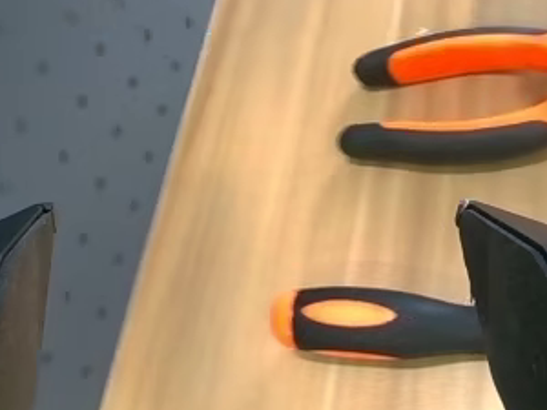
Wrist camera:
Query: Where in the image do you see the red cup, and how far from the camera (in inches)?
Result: Not in this picture
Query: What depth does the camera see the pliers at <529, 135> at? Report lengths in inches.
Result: 10.2
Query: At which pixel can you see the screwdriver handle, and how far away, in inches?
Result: <376, 319>, 9.9 inches
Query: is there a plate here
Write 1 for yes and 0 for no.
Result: 0
